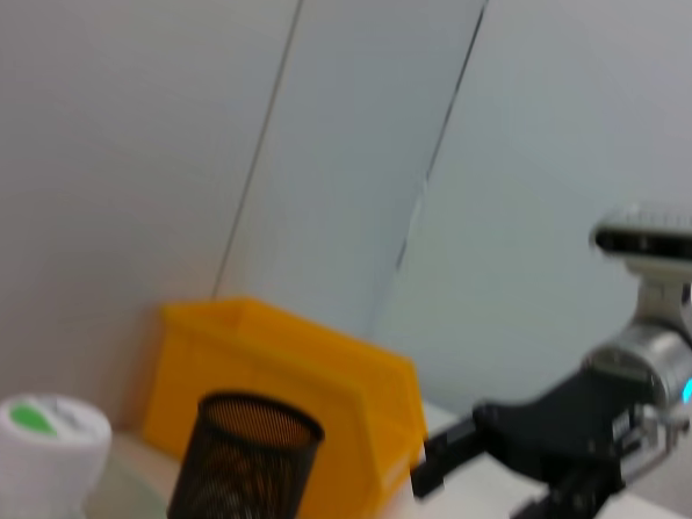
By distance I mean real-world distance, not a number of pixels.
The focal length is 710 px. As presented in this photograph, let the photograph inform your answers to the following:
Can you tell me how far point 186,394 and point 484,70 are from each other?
0.628 m

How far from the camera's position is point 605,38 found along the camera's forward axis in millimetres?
936

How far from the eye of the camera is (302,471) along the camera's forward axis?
0.432 m

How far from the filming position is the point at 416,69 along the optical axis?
0.855 metres

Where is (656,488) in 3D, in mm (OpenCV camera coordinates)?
(1083, 800, 2484)

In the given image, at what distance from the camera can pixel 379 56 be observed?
769mm

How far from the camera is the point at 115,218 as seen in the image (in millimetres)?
527

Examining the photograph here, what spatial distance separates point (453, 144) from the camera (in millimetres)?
989

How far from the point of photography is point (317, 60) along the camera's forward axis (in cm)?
67.1

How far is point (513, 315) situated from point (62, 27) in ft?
2.357

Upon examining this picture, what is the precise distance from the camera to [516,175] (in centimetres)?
97.3

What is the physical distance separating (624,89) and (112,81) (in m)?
0.697

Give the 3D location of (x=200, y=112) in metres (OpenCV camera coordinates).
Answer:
(-0.115, -0.116, 0.560)

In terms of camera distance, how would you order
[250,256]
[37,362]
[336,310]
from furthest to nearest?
1. [336,310]
2. [250,256]
3. [37,362]

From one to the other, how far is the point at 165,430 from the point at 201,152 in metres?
0.231

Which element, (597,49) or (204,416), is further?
(597,49)

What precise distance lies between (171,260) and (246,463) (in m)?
0.232

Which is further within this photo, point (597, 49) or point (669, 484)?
point (669, 484)

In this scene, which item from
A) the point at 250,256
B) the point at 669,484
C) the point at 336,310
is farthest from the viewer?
the point at 669,484

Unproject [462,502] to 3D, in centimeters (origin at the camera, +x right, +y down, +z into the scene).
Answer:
(11.1, 23.2, 67.6)

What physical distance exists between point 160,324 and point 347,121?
0.982 feet

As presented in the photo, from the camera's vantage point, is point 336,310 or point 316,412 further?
point 336,310

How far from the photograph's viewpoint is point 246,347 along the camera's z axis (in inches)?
21.63
